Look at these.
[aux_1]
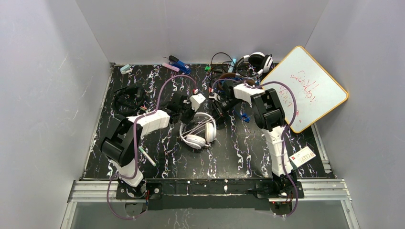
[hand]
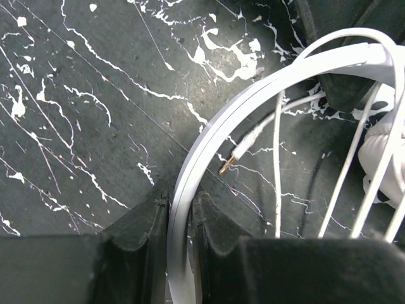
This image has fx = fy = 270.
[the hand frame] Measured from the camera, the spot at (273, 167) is 17.5 cm away.
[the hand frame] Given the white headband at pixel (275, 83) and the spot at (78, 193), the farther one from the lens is the spot at (78, 193).
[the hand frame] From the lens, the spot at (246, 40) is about 16.8 cm away.
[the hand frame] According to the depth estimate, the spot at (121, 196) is 17.9 cm from the camera.
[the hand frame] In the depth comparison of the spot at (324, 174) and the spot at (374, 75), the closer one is the spot at (374, 75).
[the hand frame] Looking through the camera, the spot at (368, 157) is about 14.0 cm away.
